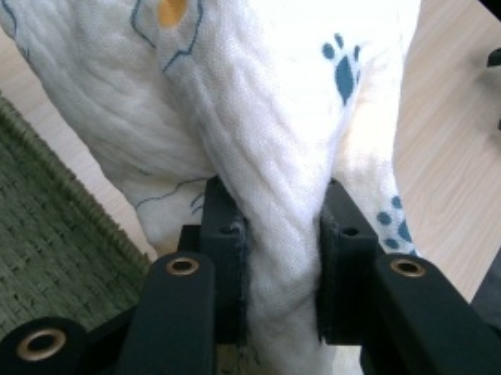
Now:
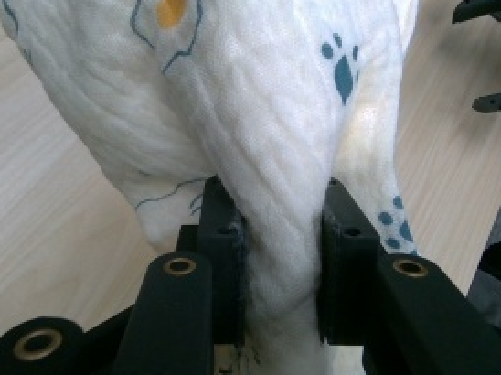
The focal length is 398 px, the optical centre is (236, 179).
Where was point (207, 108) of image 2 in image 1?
moved
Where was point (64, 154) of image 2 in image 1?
hidden
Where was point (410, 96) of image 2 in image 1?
[453, 113]
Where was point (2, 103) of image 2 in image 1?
hidden
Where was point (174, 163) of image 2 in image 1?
moved
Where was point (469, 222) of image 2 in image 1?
[494, 214]
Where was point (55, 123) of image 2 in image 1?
hidden
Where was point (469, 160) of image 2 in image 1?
[497, 168]
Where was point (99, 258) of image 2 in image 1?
hidden
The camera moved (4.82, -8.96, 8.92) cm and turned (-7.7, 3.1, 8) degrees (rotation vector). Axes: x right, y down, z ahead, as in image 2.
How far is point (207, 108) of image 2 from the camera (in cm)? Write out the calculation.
Match in image 1: it moved, so can't triangulate
Depth by eye ≈ 8.0 cm
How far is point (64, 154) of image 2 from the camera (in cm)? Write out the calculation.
Match in image 1: hidden, so can't triangulate
Depth by eye ≈ 24.1 cm
